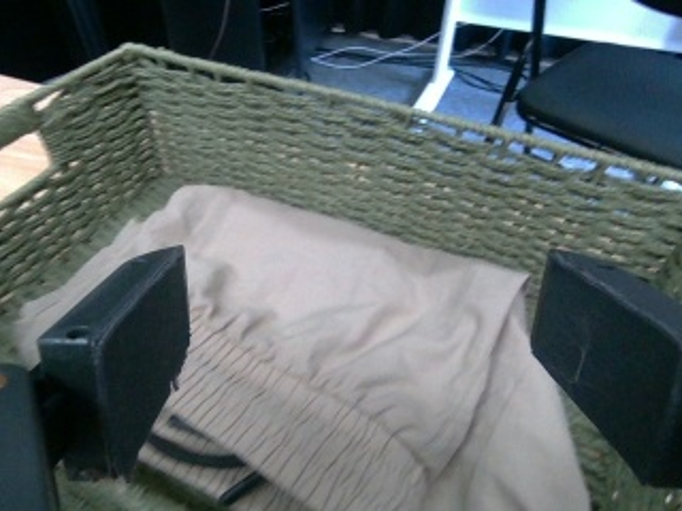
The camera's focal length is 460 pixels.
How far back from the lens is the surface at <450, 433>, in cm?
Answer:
Approximately 22.1 cm.
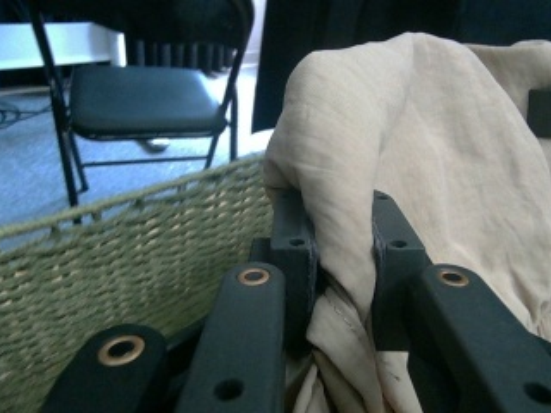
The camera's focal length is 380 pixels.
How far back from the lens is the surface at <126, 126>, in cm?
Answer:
Approximately 89.8 cm.
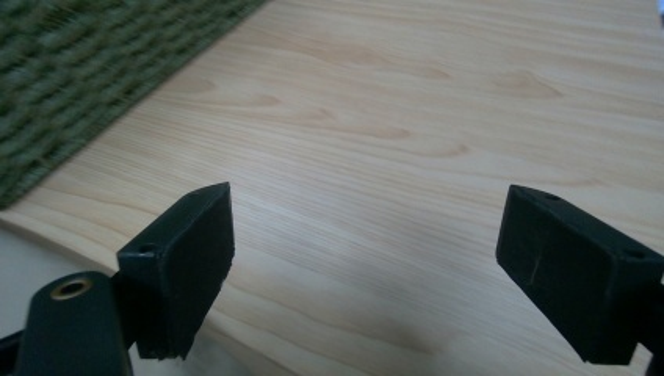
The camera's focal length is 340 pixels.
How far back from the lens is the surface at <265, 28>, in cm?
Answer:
Approximately 26.5 cm.
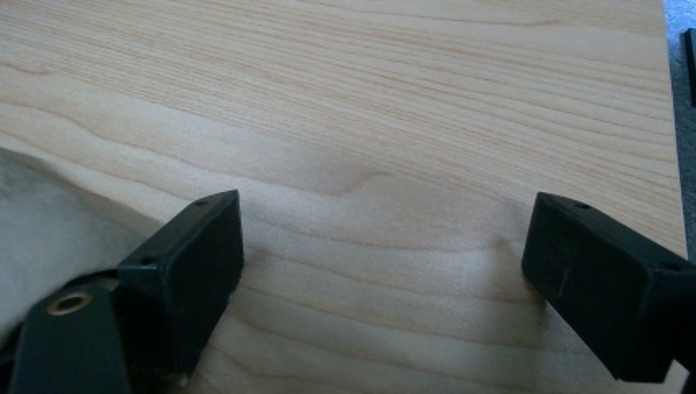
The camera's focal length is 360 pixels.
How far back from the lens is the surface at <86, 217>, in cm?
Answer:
Approximately 8.6 cm.
